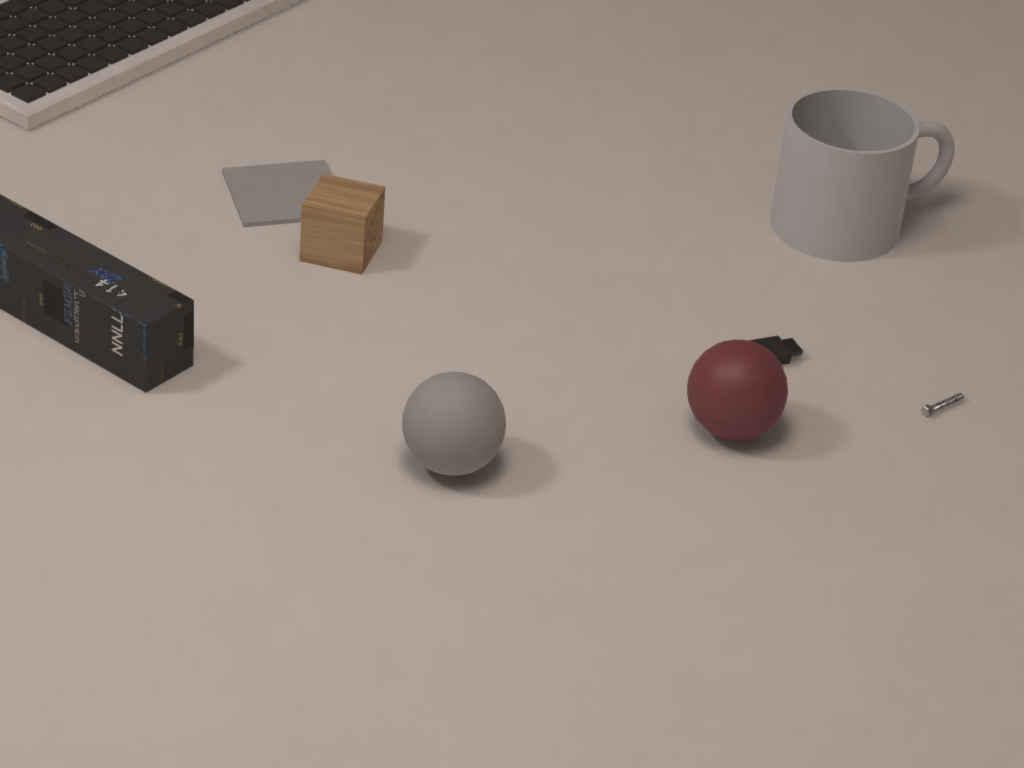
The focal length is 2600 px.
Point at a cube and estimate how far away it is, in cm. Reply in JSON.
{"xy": [342, 223], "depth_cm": 156.6}
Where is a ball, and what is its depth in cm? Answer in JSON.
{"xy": [737, 389], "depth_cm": 143.5}
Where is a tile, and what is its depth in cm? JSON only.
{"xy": [272, 190], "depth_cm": 164.9}
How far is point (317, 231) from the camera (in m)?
1.57
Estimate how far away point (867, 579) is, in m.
1.38
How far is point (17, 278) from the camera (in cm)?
149.8
